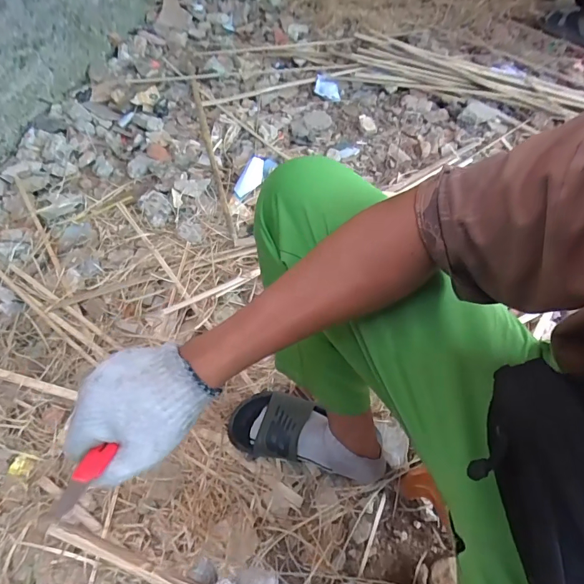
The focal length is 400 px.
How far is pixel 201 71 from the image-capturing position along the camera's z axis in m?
1.51

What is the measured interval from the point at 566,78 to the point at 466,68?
356mm

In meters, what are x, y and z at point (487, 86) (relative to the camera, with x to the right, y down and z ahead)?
(0.650, -0.684, 1.336)

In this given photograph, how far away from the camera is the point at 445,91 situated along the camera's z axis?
1344 millimetres

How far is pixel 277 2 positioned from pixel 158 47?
647 millimetres

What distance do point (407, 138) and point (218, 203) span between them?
2.015ft

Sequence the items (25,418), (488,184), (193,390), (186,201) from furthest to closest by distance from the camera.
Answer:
(186,201) → (25,418) → (193,390) → (488,184)

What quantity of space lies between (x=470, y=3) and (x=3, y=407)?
212.0 centimetres

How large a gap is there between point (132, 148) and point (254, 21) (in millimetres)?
1083

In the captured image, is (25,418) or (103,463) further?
(25,418)

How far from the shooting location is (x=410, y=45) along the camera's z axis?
4.788ft

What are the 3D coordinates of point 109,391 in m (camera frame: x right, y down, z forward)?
(-0.149, 0.081, 0.323)

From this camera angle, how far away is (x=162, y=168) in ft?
3.94

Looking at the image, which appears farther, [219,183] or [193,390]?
[219,183]

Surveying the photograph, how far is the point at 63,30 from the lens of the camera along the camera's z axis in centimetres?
146.2

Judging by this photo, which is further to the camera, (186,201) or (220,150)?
(220,150)

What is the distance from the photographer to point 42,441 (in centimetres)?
75.0

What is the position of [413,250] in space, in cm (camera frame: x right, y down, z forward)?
(10.9, -3.7, 35.8)

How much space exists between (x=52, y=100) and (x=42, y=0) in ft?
1.06

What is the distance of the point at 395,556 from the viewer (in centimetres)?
66.5

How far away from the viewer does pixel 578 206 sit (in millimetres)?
241

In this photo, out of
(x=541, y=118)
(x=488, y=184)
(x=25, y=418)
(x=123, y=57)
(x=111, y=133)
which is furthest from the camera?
(x=123, y=57)

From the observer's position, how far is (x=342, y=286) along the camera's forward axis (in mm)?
350
